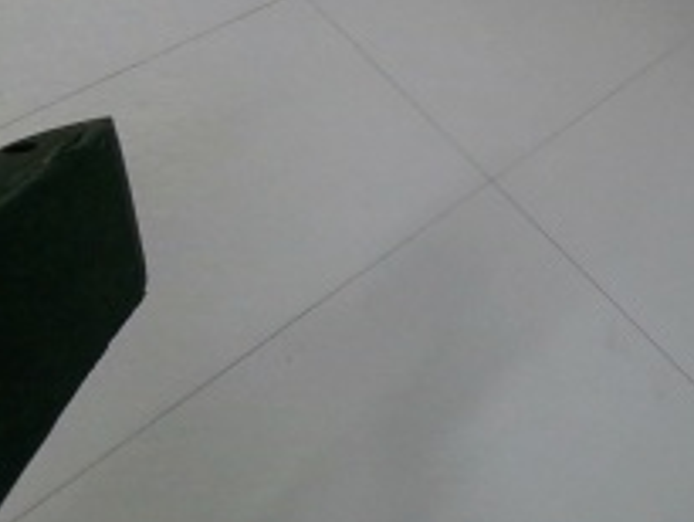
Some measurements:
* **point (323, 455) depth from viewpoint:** 7 in.
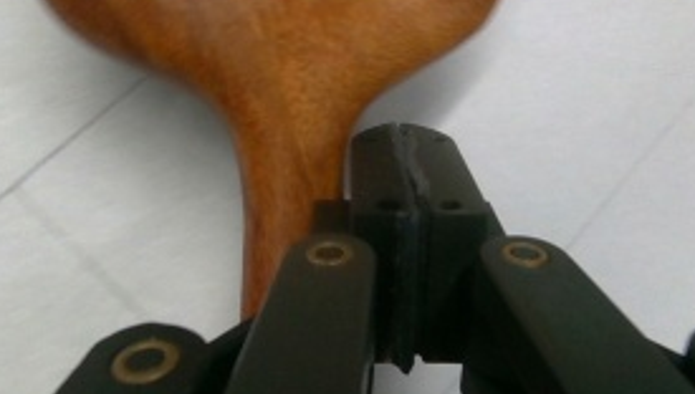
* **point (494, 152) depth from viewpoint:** 5 in.
